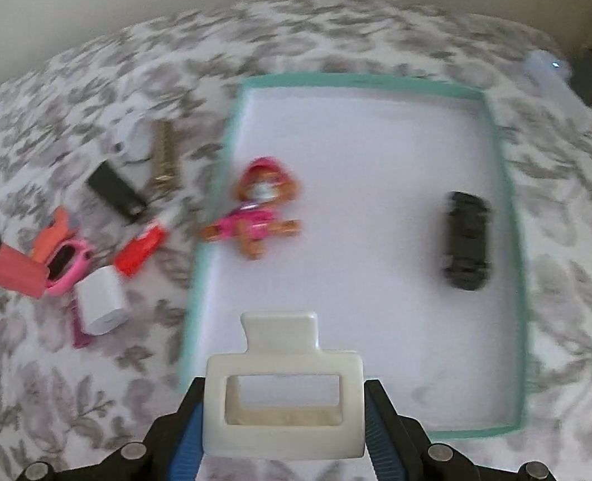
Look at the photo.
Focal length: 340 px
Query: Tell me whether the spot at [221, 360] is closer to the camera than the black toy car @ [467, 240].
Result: yep
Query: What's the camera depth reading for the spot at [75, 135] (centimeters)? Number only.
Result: 36.1
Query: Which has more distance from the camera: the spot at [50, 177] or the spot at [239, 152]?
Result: spot at [50, 177]
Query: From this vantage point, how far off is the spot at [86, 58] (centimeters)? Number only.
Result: 45.5
